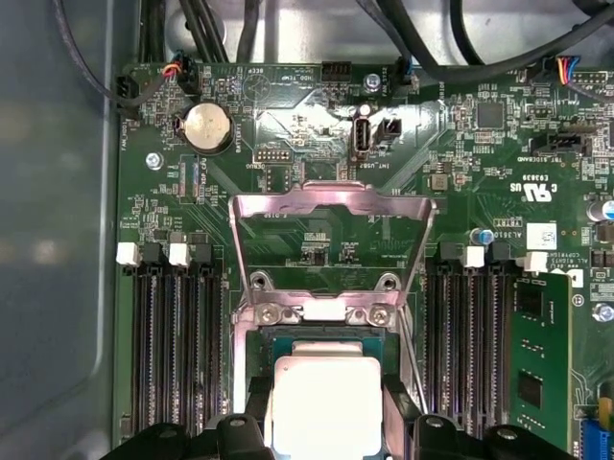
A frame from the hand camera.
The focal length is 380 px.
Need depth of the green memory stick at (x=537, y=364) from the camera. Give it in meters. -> About 0.142 meters
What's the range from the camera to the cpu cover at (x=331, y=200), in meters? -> About 0.160 meters
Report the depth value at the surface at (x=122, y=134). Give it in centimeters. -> About 16.6 centimeters
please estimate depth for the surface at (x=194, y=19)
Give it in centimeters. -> About 17.6 centimeters
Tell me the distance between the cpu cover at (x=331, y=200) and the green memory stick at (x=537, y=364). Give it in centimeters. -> About 10.1 centimeters
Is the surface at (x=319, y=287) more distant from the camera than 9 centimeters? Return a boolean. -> True
